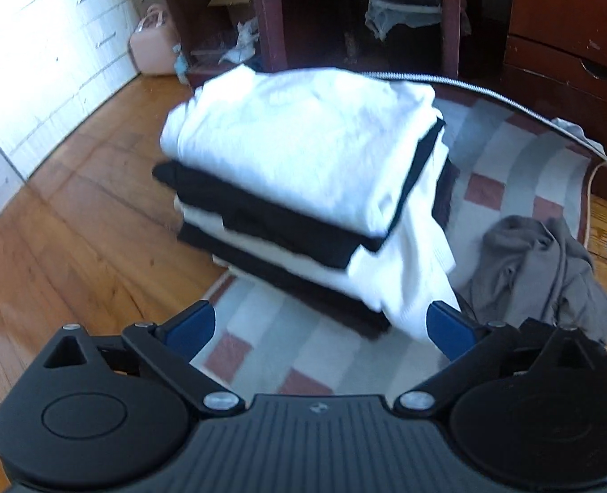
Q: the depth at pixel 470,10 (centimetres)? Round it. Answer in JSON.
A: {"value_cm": 58}
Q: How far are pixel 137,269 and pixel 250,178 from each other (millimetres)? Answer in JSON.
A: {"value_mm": 422}
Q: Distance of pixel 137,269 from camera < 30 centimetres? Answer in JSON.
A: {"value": false}
